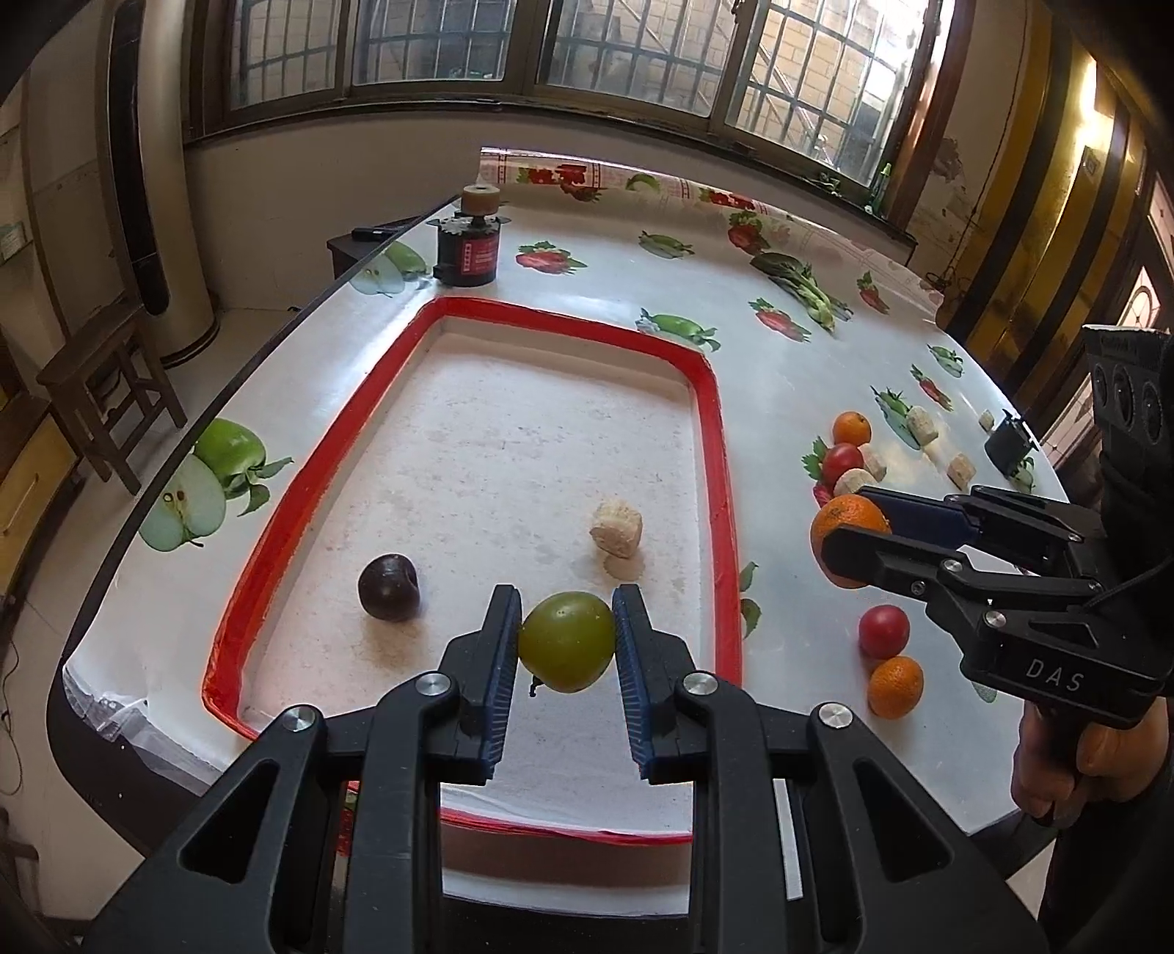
Compared with the black-and-red jar, does the dark plum need the focus ring turned more toward minimum focus?
=> yes
Mirror this picture across its vertical midline: is the dark plum now right or left of centre?
=> right
If x increases rightward in the image, is the image x of the beige block at 617,528 minus the image x of the dark plum positive or negative?
=> positive
If the black-and-red jar were perfectly sharp in this shot, would any blur on the tomato at 885,632 come from it being behind the focus or in front of the focus?
=> in front of the focus
